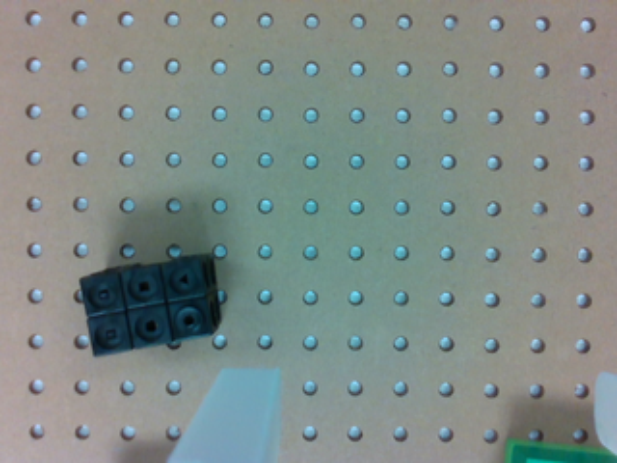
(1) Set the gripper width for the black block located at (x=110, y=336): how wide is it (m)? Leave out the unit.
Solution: 0.018
